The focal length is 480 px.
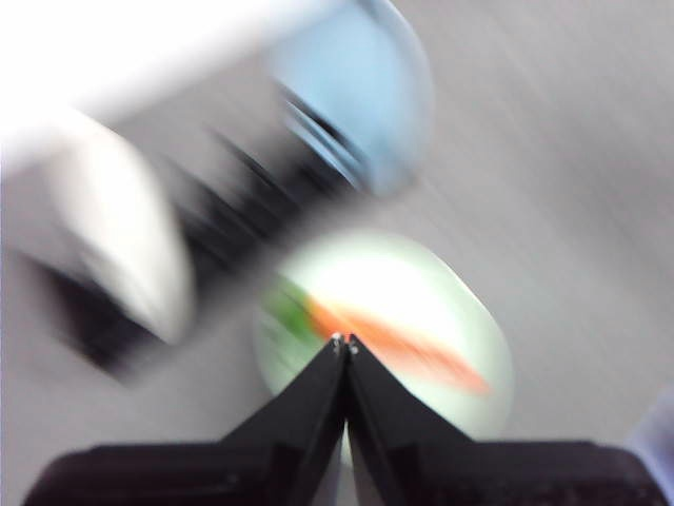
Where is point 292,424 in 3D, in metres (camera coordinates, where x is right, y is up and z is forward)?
(-0.009, -0.030, 0.085)

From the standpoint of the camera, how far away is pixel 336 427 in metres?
0.109

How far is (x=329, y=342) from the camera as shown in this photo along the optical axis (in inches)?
4.85

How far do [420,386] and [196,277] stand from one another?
242mm

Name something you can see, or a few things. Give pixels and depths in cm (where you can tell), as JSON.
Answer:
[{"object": "plate", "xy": [442, 300], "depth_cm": 49.4}, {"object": "rack", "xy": [254, 226]}, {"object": "carrot", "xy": [411, 343]}]

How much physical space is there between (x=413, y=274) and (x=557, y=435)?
0.655 ft

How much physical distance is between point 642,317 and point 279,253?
37.7cm

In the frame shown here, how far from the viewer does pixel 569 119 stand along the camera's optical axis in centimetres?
63.8

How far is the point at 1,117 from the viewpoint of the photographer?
594 mm

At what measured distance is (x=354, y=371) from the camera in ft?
0.350

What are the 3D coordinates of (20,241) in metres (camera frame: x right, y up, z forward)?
(-0.366, 0.013, 0.543)

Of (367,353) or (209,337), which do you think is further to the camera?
(209,337)

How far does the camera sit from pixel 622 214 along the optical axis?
1.881ft

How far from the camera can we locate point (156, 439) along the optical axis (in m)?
0.447

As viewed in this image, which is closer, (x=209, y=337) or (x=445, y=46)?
(x=209, y=337)

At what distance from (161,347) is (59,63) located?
396mm

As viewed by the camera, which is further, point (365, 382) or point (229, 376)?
point (229, 376)

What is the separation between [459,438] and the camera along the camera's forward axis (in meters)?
0.078
